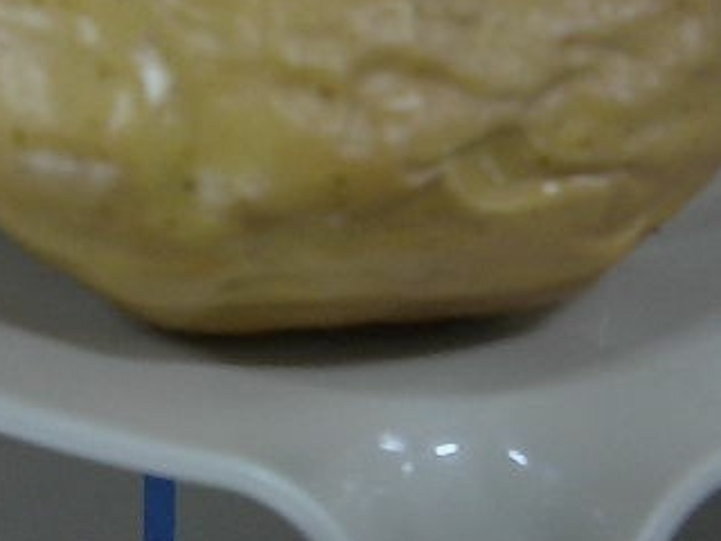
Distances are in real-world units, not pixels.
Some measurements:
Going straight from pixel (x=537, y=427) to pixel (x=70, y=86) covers 6 cm.
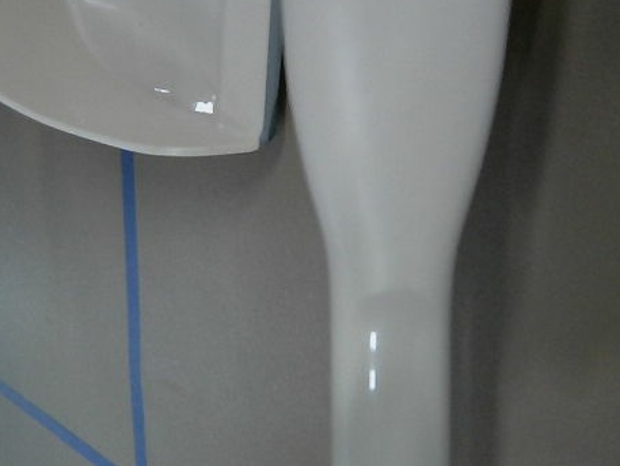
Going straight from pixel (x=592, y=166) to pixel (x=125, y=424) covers 27 cm.
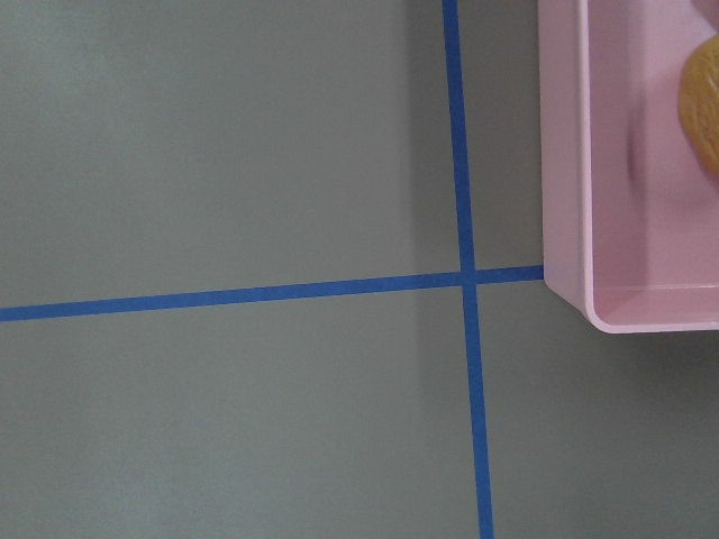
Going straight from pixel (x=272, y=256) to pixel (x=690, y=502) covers 35 cm.
